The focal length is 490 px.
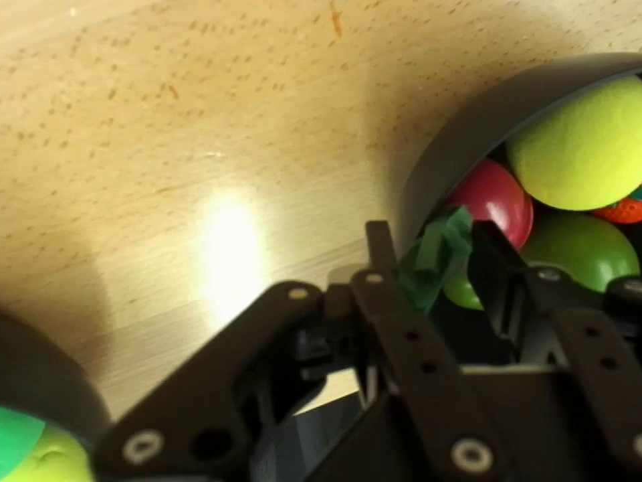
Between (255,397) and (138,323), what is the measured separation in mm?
176

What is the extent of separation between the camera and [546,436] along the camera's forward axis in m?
0.076

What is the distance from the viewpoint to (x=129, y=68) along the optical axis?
7.19 inches

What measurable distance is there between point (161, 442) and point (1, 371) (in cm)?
14.7

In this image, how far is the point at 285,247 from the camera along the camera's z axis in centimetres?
24.6

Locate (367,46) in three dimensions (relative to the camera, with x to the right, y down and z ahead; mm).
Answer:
(19, -77, 194)

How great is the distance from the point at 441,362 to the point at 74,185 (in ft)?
0.573

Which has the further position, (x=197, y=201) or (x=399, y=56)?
(x=197, y=201)

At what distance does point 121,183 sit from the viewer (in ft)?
0.684

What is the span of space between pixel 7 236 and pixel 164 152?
74 millimetres

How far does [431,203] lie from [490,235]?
0.026 metres

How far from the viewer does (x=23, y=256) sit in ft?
0.719

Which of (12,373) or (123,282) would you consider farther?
(123,282)

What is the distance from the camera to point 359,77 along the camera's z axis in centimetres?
20.1

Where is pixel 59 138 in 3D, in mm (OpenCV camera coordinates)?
(-97, -38, 193)

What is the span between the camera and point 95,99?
187 millimetres

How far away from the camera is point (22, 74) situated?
0.177m

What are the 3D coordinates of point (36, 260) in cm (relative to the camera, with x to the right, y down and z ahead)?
(-12.2, 0.9, 22.2)

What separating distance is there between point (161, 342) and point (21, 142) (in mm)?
120

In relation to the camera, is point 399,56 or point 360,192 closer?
point 399,56

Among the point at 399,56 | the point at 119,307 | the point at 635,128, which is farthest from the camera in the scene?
the point at 119,307

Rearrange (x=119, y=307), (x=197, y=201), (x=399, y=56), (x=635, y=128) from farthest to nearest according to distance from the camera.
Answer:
(x=119, y=307), (x=197, y=201), (x=399, y=56), (x=635, y=128)

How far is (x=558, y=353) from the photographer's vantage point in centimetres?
8.9
